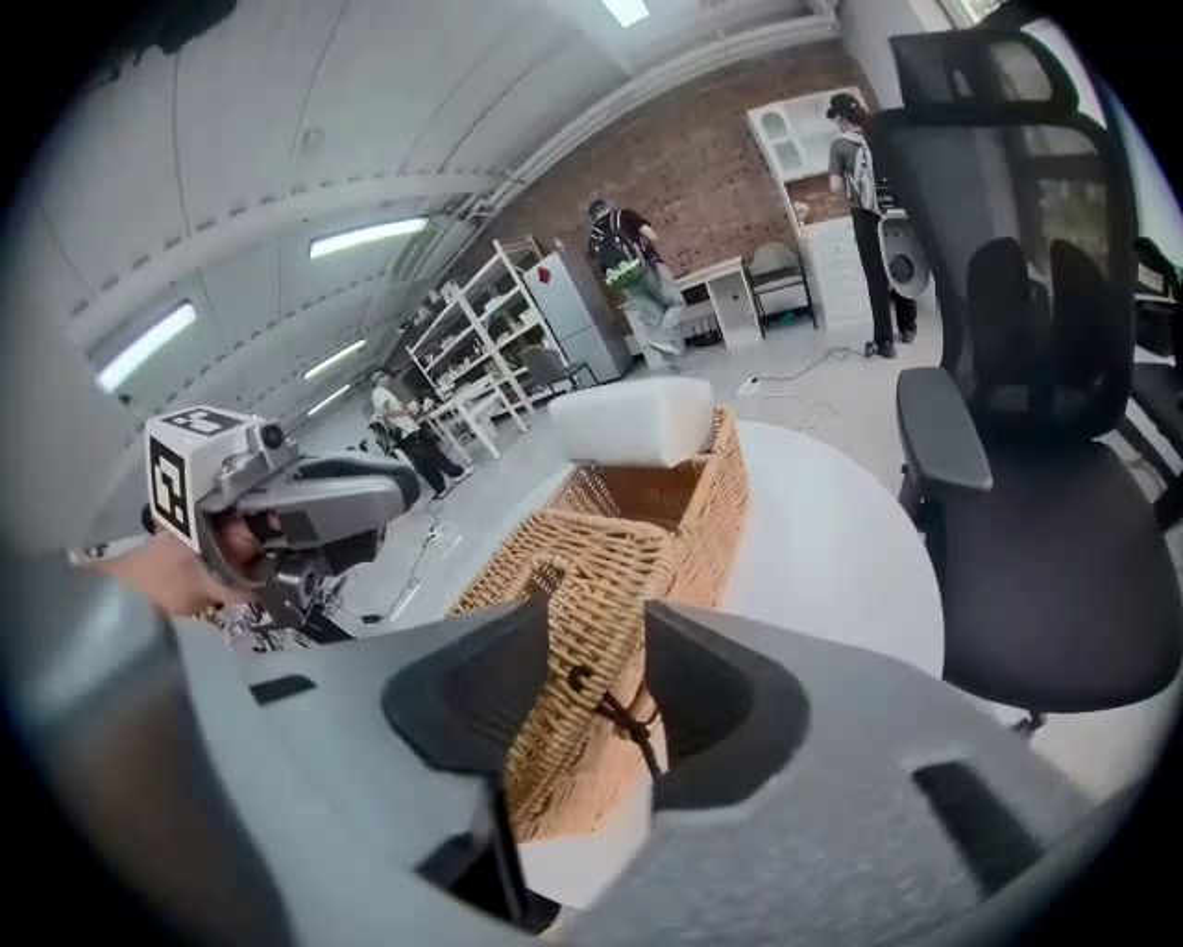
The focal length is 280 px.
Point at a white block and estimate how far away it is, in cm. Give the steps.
Location: (636, 420)
Endpoints: (631, 381), (631, 465)
Size in the image = 465 - 381 = 84 px
Physical size ~ 5.2 cm
Distance = focal length * physical size / size in the image = 280 * 5.2 / 84 = 17.3 cm
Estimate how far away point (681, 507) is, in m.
0.24
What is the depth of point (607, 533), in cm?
15.5
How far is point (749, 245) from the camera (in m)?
2.13
